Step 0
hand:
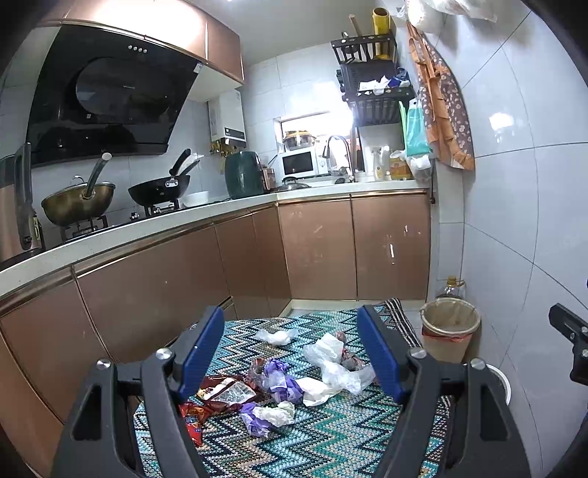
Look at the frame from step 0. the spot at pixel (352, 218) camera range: 1226mm
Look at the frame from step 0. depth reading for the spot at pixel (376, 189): 1134mm
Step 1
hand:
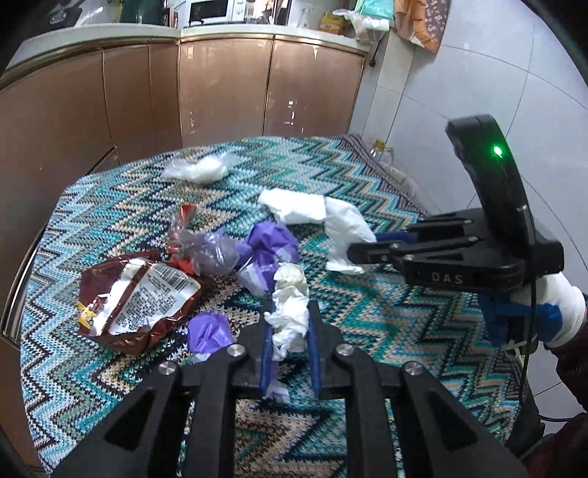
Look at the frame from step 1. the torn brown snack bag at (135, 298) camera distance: 145mm
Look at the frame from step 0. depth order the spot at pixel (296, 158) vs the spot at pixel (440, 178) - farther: the spot at pixel (296, 158)
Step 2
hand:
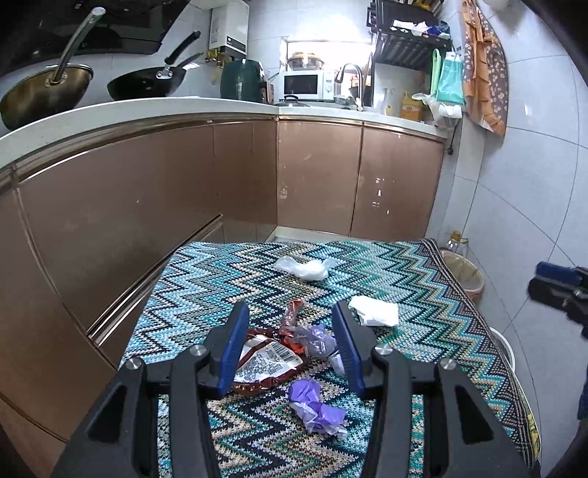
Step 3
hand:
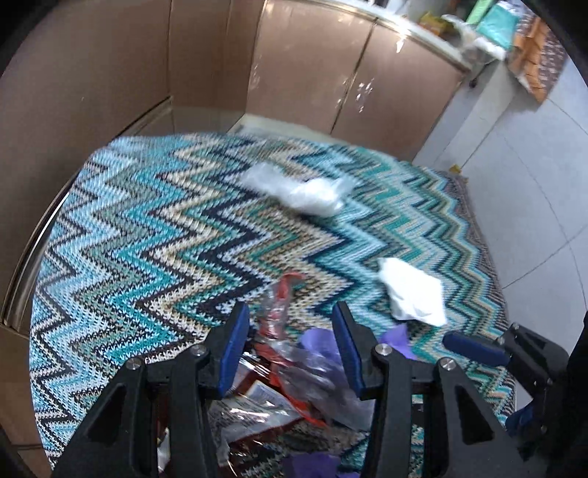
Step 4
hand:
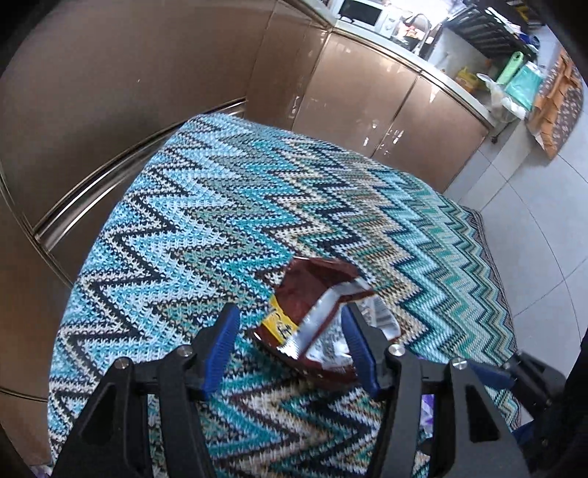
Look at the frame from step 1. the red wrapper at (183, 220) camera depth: 203mm
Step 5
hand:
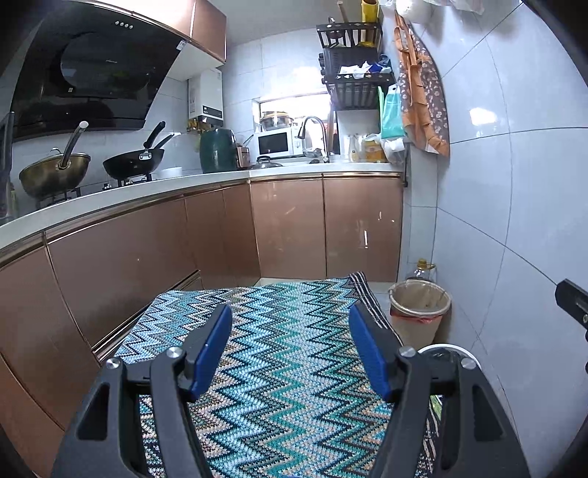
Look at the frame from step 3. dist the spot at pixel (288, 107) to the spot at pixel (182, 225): 995mm
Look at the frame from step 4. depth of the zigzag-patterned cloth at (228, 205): 189mm
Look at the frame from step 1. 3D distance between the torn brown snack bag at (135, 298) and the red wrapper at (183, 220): 90mm
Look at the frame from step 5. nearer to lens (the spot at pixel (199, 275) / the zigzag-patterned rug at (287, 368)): the zigzag-patterned rug at (287, 368)
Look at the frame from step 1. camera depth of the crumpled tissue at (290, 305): 113mm
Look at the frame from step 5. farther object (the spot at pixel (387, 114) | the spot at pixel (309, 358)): the spot at pixel (387, 114)
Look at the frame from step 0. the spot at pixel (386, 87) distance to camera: 903mm
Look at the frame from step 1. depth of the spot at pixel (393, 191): 333mm
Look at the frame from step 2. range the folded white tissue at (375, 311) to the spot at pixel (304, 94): 1605mm
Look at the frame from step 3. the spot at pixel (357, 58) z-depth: 651mm
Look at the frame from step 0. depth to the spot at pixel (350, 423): 263mm
